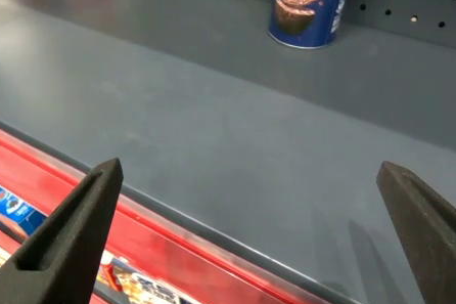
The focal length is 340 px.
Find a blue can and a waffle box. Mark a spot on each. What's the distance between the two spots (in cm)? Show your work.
Blue can: at (306, 16), depth ≈ 30.5 cm
Waffle box: at (151, 295), depth ≈ 49.1 cm
Gap in the image plane ≈ 36.7 cm
Depth gap = 49.1 - 30.5 = 18.6 cm
Distance = sqrt(gap in the image plane^2 + depth gap^2) = sqrt(36.7^2 + 18.6^2) = 41.1 cm
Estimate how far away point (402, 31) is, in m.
0.342
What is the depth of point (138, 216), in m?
0.209
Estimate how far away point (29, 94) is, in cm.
26.4
